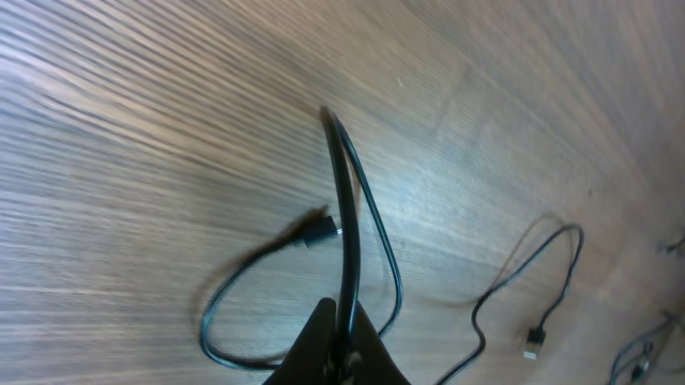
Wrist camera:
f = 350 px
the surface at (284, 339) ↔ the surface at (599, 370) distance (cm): 58.7
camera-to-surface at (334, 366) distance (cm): 6.9
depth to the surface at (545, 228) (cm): 29.6
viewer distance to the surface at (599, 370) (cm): 53.0
